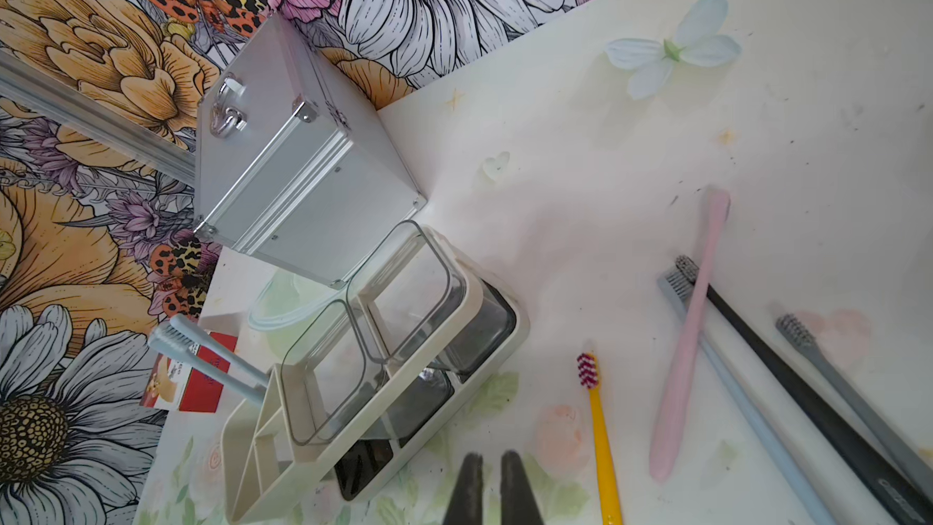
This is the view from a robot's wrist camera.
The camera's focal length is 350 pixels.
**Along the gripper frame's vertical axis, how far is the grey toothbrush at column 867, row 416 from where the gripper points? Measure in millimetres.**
Down by 63mm

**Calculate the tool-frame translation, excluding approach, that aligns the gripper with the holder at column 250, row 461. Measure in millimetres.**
Left by 172mm, then down by 141mm

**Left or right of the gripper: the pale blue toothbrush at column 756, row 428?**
Right

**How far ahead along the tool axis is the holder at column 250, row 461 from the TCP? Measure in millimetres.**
103mm

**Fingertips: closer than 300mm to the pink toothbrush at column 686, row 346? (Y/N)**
Y

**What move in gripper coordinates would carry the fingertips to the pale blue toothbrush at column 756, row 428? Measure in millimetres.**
Right by 158mm, then down by 86mm, then forward by 86mm

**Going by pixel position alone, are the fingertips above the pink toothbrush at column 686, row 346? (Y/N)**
N

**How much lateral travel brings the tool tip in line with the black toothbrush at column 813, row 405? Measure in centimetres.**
Right by 18.1cm

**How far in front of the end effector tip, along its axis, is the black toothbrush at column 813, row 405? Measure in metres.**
0.083m

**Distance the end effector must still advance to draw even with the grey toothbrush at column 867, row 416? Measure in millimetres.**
74mm

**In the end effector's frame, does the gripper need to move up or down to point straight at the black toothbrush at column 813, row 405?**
Down

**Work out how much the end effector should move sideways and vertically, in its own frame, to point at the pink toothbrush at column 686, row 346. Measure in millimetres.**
Right by 131mm, then down by 63mm

